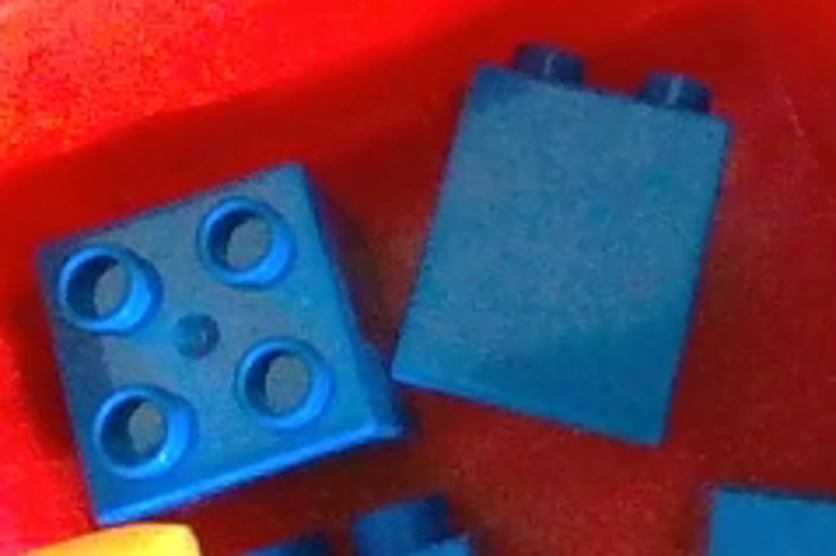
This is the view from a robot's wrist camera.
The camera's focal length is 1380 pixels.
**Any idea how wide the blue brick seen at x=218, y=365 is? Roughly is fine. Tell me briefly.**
Around 3cm across.

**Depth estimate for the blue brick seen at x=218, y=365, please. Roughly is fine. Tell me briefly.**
15cm, roughly.

